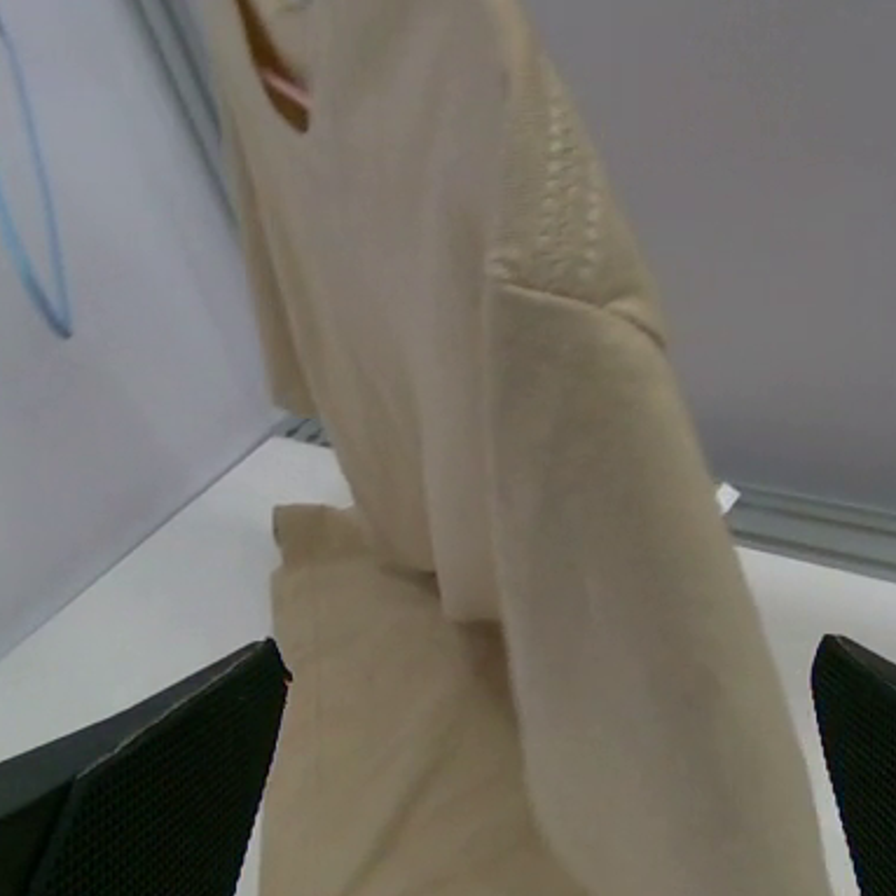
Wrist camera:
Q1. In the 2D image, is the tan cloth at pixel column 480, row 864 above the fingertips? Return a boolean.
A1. false

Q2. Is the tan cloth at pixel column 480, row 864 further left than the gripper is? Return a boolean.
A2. true

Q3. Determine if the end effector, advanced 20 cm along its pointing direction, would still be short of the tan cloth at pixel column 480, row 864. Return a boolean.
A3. false

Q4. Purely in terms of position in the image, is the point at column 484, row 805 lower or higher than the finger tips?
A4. lower

